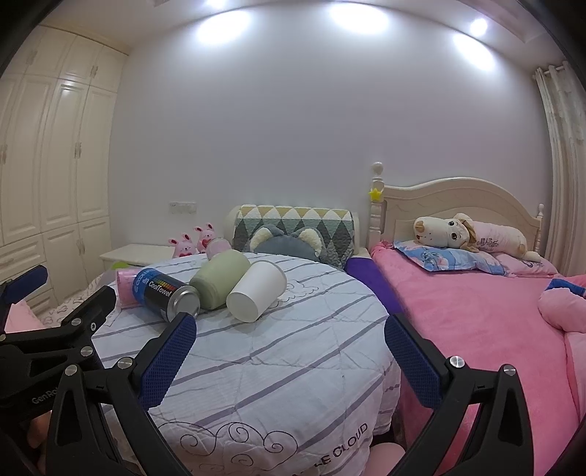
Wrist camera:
The z-distance from the camera to the pink bed near column 476, row 315 is 0.5 meters.
Between the point at column 351, row 391 and the plush dog near column 443, row 233, the one more in the foreground is the point at column 351, row 391.
Relative to the camera, the point at column 230, row 148 sits at a depth of 1.3 meters.
The point at column 145, row 136 has a depth from the camera of 1.4 meters.
Of the point at column 127, row 194 and the point at column 408, row 356, the more distant from the viewpoint is the point at column 127, row 194.
